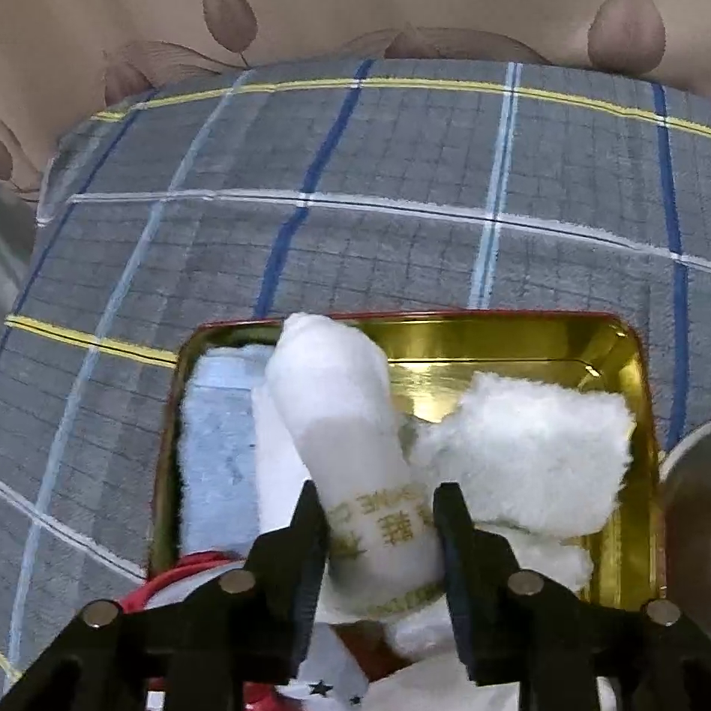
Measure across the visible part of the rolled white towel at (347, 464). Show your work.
Physical size ≈ 2.9 cm
Endpoints: (310, 477), (406, 446)
Size in pixels = √((406 − 310)² + (477 − 446)²) = 101 px
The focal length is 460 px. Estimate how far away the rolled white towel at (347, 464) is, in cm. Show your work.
Distance = focal length × physical size ÷ size in pixels = 460 × 2.9 ÷ 101 = 13.2 cm
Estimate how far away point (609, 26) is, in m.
0.21
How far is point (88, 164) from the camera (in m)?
0.31
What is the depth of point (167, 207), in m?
0.27
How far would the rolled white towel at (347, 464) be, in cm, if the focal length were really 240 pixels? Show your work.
Distance = focal length × physical size ÷ size in pixels = 240 × 2.9 ÷ 101 = 6.9 cm
